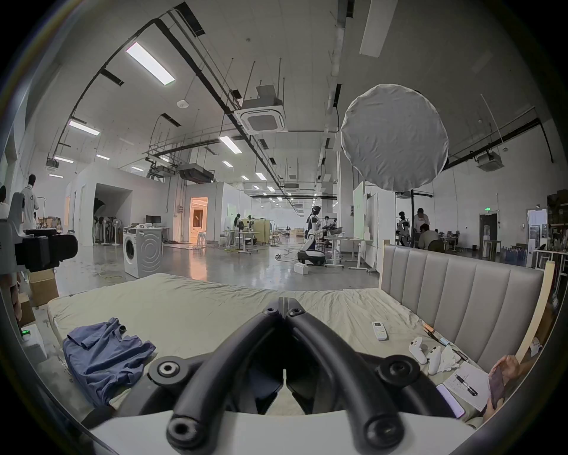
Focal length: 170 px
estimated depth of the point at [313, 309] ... 0.86 m
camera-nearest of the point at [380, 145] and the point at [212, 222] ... the point at [380, 145]
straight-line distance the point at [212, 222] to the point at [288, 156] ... 4.95 m
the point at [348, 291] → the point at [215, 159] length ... 8.58 m
